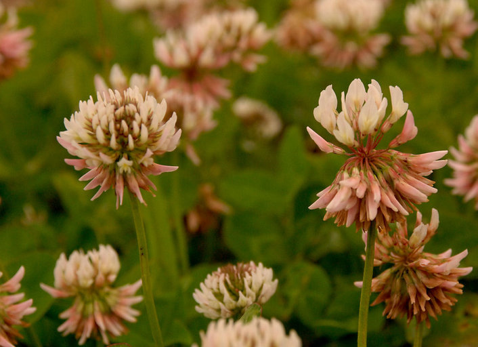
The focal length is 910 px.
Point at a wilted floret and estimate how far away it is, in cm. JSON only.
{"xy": [370, 164], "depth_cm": 15.4}
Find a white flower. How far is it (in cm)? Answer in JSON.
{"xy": [234, 289], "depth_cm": 16.7}
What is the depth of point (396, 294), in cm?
16.0
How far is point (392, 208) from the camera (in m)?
0.149
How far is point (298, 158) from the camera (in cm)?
24.7
